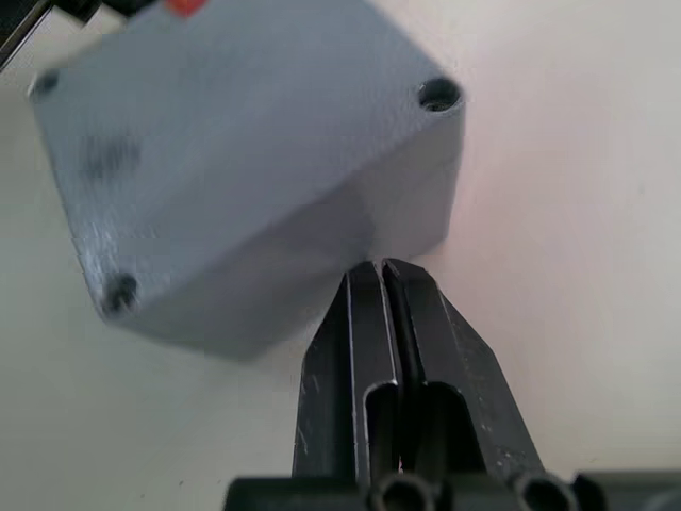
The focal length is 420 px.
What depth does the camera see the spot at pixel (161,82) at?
I'd estimate 8.4 centimeters.

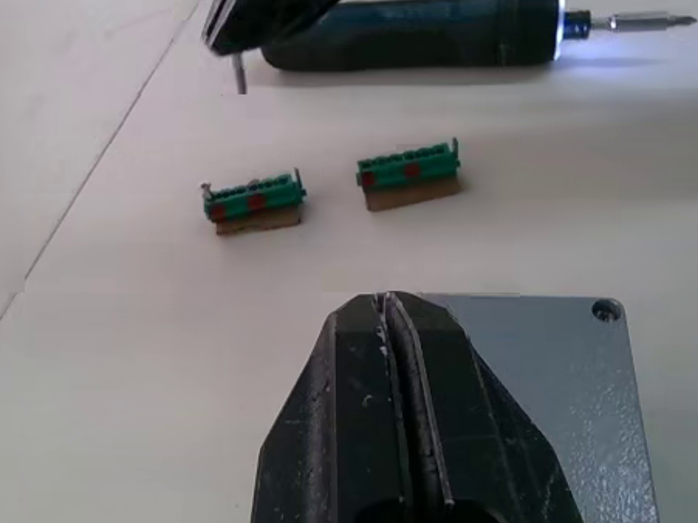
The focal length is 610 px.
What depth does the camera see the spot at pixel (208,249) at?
I'd estimate 28.7 centimeters.

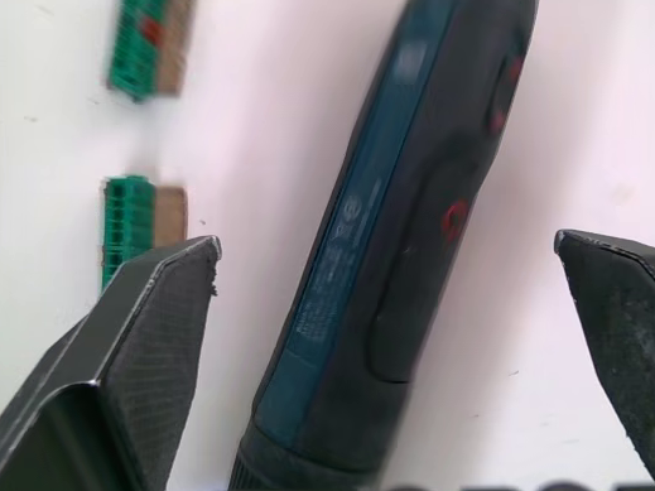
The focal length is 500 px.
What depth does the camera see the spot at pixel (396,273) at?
I'd estimate 11.0 centimeters.

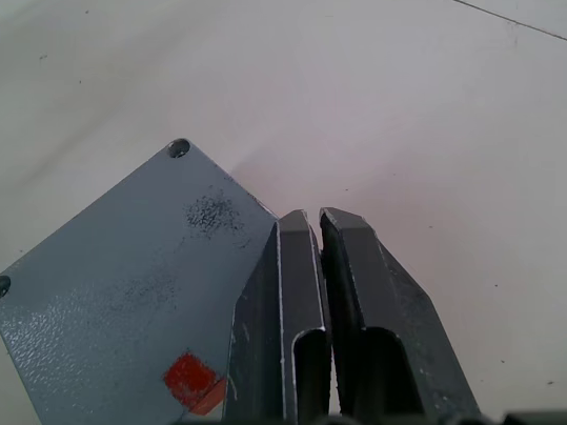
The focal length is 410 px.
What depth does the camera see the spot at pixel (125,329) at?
I'd estimate 10.1 centimeters.

